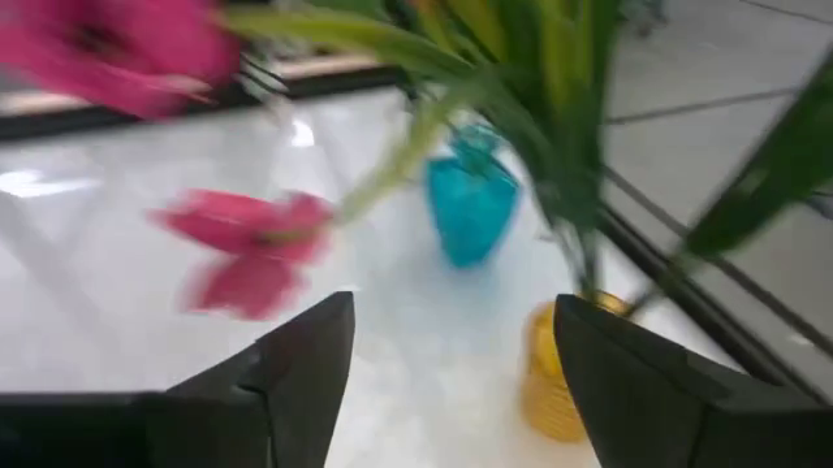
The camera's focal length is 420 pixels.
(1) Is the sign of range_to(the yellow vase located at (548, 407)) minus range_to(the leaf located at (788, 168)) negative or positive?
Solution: positive
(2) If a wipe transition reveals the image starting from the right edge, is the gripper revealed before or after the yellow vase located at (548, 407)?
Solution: after
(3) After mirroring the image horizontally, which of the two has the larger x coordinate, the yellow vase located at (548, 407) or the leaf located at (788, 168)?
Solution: the yellow vase
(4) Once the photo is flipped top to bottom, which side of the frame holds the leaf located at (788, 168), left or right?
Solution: right
